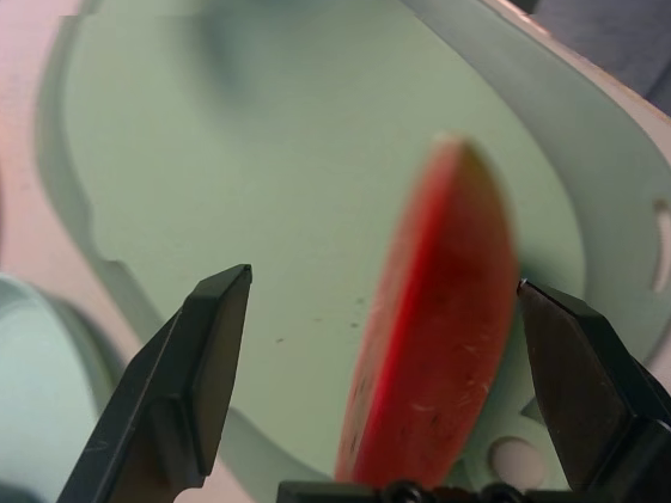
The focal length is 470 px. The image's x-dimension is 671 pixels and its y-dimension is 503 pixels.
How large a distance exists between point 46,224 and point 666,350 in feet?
1.115

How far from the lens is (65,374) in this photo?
0.290m

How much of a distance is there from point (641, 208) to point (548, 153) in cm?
3.4

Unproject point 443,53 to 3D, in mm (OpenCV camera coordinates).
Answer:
(41, -76, 181)

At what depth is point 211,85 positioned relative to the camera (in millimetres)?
243

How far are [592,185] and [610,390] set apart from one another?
0.097 m

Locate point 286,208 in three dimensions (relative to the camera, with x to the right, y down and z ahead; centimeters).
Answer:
(-2.2, -2.0, 21.7)

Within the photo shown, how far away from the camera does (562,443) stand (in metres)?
0.093

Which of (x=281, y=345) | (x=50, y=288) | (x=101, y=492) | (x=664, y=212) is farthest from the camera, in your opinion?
(x=50, y=288)

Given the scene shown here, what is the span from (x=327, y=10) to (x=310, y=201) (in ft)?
0.274

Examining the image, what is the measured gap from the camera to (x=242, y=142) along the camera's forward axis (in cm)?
23.2

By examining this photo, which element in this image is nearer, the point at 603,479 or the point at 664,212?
the point at 603,479

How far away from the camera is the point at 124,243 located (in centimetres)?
27.1

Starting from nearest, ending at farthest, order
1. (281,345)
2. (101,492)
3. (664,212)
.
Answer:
(101,492) < (664,212) < (281,345)

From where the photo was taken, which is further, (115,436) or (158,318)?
(158,318)

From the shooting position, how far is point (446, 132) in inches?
7.10

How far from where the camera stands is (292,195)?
0.708ft

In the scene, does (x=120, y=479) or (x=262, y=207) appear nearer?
(x=120, y=479)

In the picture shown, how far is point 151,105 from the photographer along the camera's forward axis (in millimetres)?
265

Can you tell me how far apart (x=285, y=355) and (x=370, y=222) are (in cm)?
7.3

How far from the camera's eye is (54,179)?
0.309 m

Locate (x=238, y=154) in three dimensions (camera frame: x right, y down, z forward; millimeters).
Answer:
(-47, -47, 233)

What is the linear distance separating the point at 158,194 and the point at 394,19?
15.2cm
